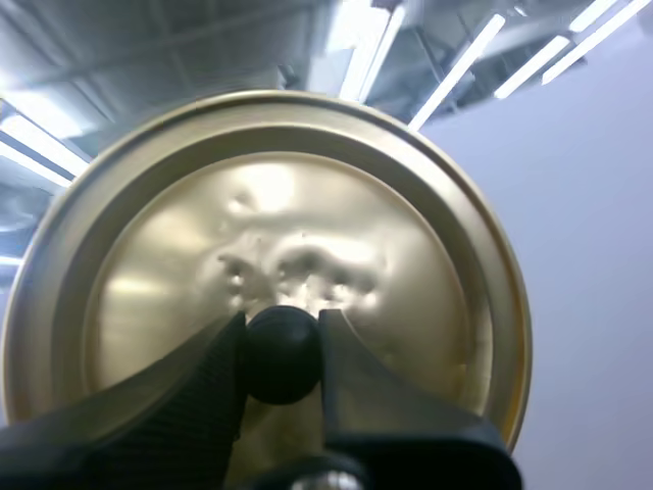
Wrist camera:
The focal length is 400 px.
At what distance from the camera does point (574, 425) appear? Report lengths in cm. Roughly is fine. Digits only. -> 37
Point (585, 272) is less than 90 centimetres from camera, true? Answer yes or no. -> Yes.
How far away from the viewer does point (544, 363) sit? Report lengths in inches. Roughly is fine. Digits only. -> 14
